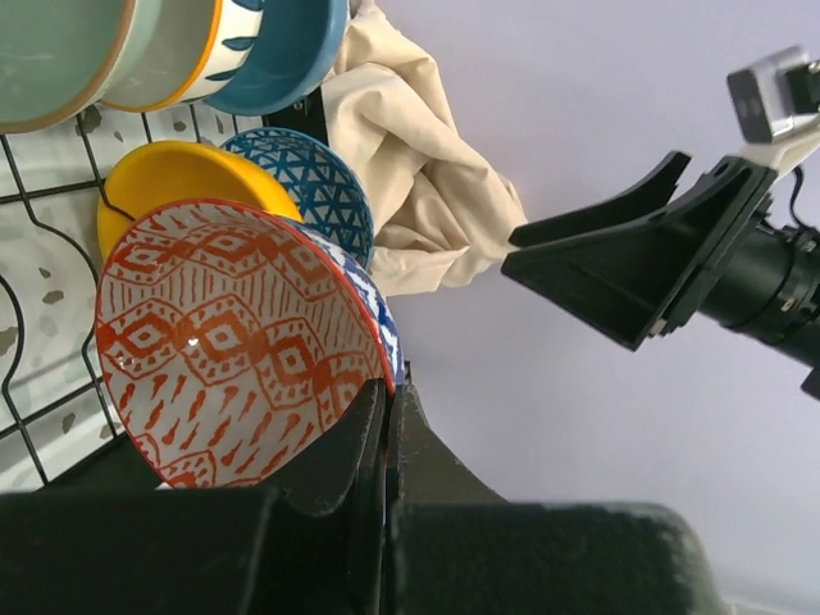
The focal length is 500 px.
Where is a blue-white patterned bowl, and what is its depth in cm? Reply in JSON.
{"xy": [323, 186], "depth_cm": 29.3}
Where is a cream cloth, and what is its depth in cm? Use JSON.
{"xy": [445, 212], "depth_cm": 47.5}
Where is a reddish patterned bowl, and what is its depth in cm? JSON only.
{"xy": [237, 340], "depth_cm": 17.7}
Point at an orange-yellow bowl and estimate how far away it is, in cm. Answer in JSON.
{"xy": [163, 172], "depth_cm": 23.2}
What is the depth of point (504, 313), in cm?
61.0
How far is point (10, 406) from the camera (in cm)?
22.7
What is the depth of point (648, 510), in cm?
3.4
